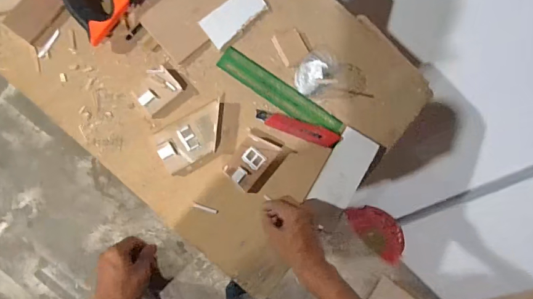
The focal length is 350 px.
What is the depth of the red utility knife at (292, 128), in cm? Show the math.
Opposite edges: (255, 115), (338, 142)
Actual span parallel to the image plane ≈ 16.2 cm
Span in pixels = √((338 - 255)² + (142 - 115)²) = 87 px
Distance = focal length × actual span / span in pixels = 350 × 16.2 / 87 = 65.2 cm
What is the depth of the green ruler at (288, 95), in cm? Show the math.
Opposite edges: (222, 53), (341, 134)
Actual span parallel to the image plane ≈ 27.0 cm
Span in pixels = √((341 - 222)² + (134 - 53)²) = 144 px
Distance = focal length × actual span / span in pixels = 350 × 27.0 / 144 = 65.6 cm
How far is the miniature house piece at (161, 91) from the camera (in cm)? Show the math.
Opposite edges: (139, 105), (177, 71)
Actual span parallel to the image plane ≈ 9.0 cm
Span in pixels = √((177 - 139)² + (105 - 71)²) = 51 px
Distance = focal length × actual span / span in pixels = 350 × 9.0 / 51 = 61.8 cm
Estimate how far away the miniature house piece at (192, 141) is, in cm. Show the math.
Opposite edges: (156, 149), (223, 110)
Actual span parallel to the image plane ≈ 13.8 cm
Span in pixels = √((223 - 156)² + (149 - 110)²) = 78 px
Distance = focal length × actual span / span in pixels = 350 × 13.8 / 78 = 61.9 cm
